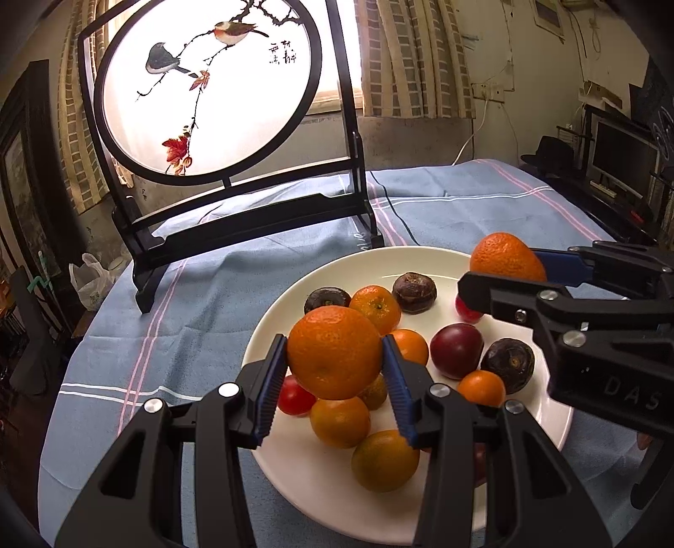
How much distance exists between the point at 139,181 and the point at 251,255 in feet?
3.255

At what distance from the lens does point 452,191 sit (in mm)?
436

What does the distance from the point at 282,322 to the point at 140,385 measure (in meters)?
0.175

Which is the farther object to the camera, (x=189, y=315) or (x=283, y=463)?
(x=189, y=315)

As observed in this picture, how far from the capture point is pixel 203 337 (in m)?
0.245

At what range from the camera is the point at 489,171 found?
49.5cm

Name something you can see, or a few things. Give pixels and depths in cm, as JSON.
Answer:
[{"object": "white plate", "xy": [429, 261], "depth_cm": 25.2}, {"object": "round bird painting", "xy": [210, 89], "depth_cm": 22.0}]

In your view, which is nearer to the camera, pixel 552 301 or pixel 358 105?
pixel 552 301

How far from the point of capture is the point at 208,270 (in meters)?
0.338

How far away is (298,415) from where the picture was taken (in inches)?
6.51

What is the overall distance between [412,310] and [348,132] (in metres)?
0.222

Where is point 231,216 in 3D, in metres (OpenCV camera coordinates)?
(-0.139, -0.082, 0.328)

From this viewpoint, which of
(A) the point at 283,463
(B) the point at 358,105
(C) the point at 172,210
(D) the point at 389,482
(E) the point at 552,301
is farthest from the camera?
(B) the point at 358,105

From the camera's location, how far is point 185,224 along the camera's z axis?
470 millimetres

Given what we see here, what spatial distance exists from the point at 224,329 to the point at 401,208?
12.58 inches

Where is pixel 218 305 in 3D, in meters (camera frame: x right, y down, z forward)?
(-0.133, 0.033, 0.279)

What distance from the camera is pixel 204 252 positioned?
1.118ft

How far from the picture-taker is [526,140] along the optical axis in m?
0.873
